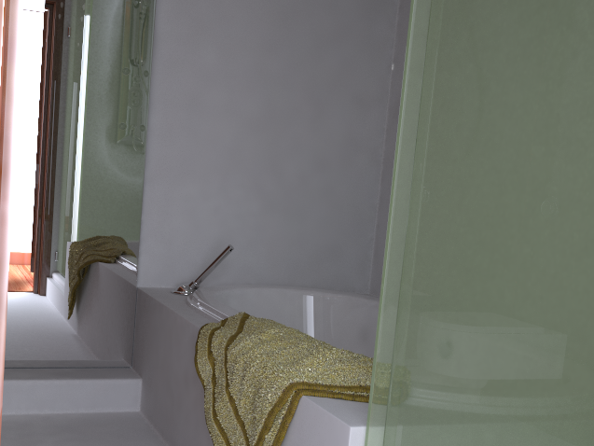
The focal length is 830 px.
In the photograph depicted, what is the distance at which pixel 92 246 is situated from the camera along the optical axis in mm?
3113

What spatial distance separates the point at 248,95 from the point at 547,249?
2242mm

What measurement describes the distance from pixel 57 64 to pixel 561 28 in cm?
217

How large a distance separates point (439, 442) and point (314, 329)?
1869 mm

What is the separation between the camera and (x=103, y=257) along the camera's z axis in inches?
123

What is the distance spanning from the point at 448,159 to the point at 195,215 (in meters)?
1.93

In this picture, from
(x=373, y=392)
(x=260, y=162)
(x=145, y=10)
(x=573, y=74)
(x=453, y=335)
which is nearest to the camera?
(x=573, y=74)

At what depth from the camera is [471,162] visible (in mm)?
1432

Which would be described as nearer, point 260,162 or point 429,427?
point 429,427

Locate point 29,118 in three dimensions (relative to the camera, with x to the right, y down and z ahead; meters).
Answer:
(-0.98, -0.38, 2.98)

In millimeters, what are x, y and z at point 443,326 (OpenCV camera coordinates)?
(256, 182, 1470)

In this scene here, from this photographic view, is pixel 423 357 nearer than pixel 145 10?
Yes

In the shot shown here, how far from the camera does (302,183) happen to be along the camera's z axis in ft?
11.4

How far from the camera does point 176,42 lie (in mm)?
3209

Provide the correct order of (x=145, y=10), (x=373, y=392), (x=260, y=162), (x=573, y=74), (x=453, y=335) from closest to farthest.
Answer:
1. (x=573, y=74)
2. (x=453, y=335)
3. (x=373, y=392)
4. (x=145, y=10)
5. (x=260, y=162)

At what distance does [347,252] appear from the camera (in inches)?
142

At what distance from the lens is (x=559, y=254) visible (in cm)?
123

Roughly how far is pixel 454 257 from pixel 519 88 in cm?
30

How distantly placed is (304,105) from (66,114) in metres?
0.98

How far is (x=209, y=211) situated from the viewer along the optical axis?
3323 mm

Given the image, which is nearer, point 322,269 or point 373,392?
point 373,392

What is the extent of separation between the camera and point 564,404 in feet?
3.92

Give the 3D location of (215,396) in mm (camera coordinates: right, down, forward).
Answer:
(-215, 461, 2170)
